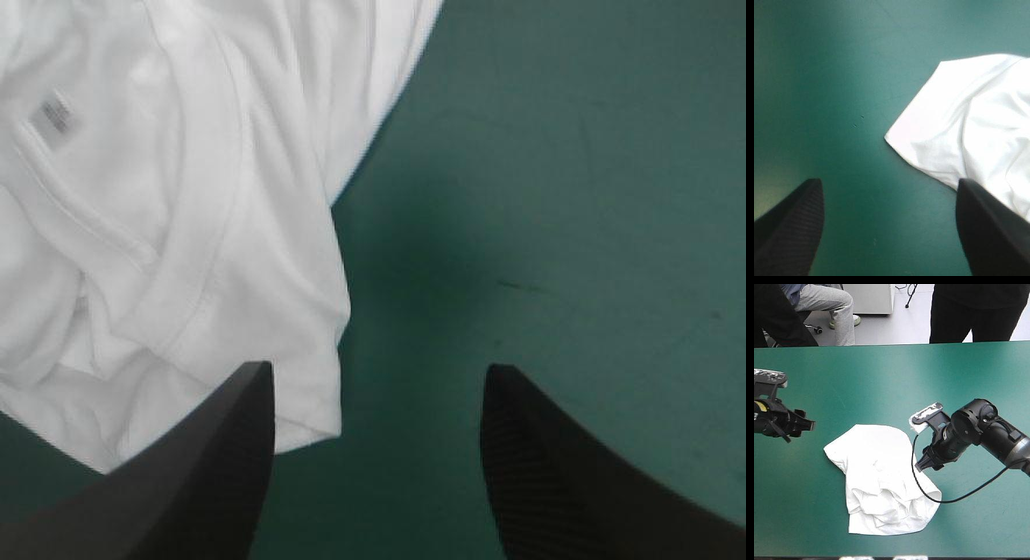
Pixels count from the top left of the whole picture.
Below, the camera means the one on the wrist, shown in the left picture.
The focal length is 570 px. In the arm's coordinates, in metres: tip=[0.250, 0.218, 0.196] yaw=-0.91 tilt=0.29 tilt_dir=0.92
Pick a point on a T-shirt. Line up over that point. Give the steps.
T-shirt: at (176, 210)
Where the gripper would land: (395, 308)
Error right in the picture ≈ -0.080 m
Error up in the picture ≈ 0.038 m
Picture right, in the arm's axes = (cos(yaw), sin(yaw)) = (cos(-0.91), sin(-0.91)) = (0.614, -0.790)
Picture up, in the arm's axes = (-sin(yaw), cos(yaw)) = (0.790, 0.614)
Move = error right × picture right + error up × picture up = -0.080 × (0.614, -0.790) + 0.038 × (0.790, 0.614) = (-0.019, 0.087) m
Target = tip + move = (0.250, 0.218) + (-0.019, 0.087) = (0.231, 0.305) m
Distance to move = √((-0.019)² + 0.087²) = 0.089 m
Lined up to begin with (within 0.02 m)? 0.089 ≥ 0.02, so no
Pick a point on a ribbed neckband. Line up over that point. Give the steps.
Ribbed neckband: at (203, 251)
Where the gripper would land: (395, 308)
Error right in the picture ≈ -0.071 m
Error up in the picture ≈ 0.023 m
Picture right, in the arm's axes = (cos(yaw), sin(yaw)) = (cos(-0.91), sin(-0.91)) = (0.614, -0.790)
Picture up, in the arm's axes = (-sin(yaw), cos(yaw)) = (0.790, 0.614)
Move = error right × picture right + error up × picture up = -0.071 × (0.614, -0.790) + 0.023 × (0.790, 0.614) = (-0.025, 0.070) m
Target = tip + move = (0.250, 0.218) + (-0.025, 0.070) = (0.225, 0.288) m
Distance to move = √((-0.025)² + 0.070²) = 0.074 m
Lined up to begin with (within 0.02 m)? 0.074 ≥ 0.02, so no
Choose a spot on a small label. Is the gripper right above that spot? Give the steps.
Small label: at (53, 116)
Where the gripper would land: (395, 308)
Error right in the picture ≈ -0.113 m
Error up in the picture ≈ 0.068 m
Picture right, in the arm's axes = (cos(yaw), sin(yaw)) = (cos(-0.91), sin(-0.91)) = (0.614, -0.790)
Picture up, in the arm's axes = (-sin(yaw), cos(yaw)) = (0.790, 0.614)
Move = error right × picture right + error up × picture up = -0.113 × (0.614, -0.790) + 0.068 × (0.790, 0.614) = (-0.016, 0.131) m
Target = tip + move = (0.250, 0.218) + (-0.016, 0.131) = (0.234, 0.349) m
Distance to move = √((-0.016)² + 0.131²) = 0.132 m
Lined up (within 0.02 m)? 0.132 ≥ 0.02, so no
